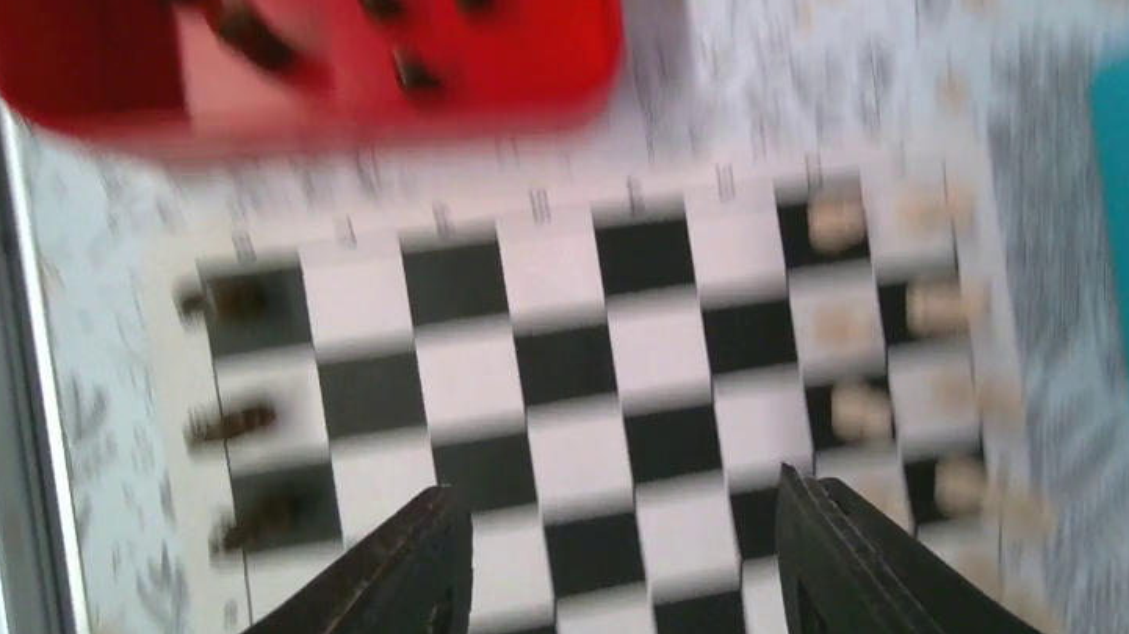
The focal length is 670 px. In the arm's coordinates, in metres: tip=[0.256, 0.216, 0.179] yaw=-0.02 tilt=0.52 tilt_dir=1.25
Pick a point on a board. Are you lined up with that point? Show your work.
Board: pixel (577, 345)
Spot straight below the gripper: (573, 390)
Gap right in the picture ≈ 0.002 m
Gap up in the picture ≈ 0.017 m
Picture right, in the arm's axes = (cos(yaw), sin(yaw)) = (cos(-0.02), sin(-0.02)) = (1.000, -0.020)
Picture up, in the arm's axes = (-sin(yaw), cos(yaw)) = (0.020, 1.000)
Move = gap right · picture right + gap up · picture up = 0.002 · (1.000, -0.020) + 0.017 · (0.020, 1.000) = (0.002, 0.017) m
New position = tip + move = (0.256, 0.216) + (0.002, 0.017) = (0.258, 0.233) m
Distance to move = √(0.002² + 0.017²) = 0.017 m
Lined up (within 0.02 m)? 0.017 < 0.02, so yes
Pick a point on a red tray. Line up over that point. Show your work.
Red tray: pixel (115, 71)
Spot straight below the gripper: (573, 390)
Gap right in the picture ≈ -0.167 m
Gap up in the picture ≈ 0.121 m
Picture right, in the arm's axes = (cos(yaw), sin(yaw)) = (cos(-0.02), sin(-0.02)) = (1.000, -0.020)
Picture up, in the arm's axes = (-sin(yaw), cos(yaw)) = (0.020, 1.000)
Move = gap right · picture right + gap up · picture up = -0.167 · (1.000, -0.020) + 0.121 · (0.020, 1.000) = (-0.165, 0.124) m
New position = tip + move = (0.256, 0.216) + (-0.165, 0.124) = (0.091, 0.340) m
Distance to move = √((-0.165)² + 0.124²) = 0.206 m
Lined up to begin with (within 0.02 m)? 0.206 ≥ 0.02, so no
